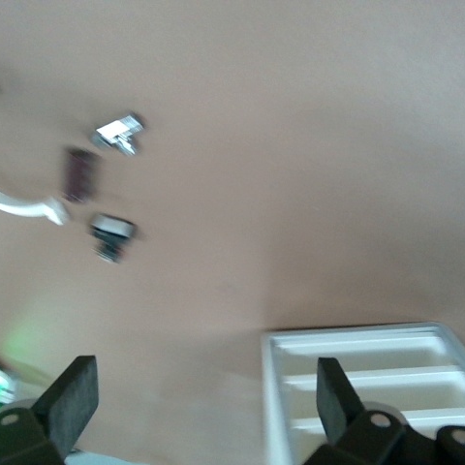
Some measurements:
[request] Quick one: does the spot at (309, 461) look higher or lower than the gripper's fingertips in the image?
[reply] lower
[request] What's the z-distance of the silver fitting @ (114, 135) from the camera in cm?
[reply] approx. 42.7 cm
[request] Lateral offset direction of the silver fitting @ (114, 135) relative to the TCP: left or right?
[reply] left
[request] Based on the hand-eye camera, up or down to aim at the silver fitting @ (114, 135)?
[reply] up
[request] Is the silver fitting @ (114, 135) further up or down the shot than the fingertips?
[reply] up
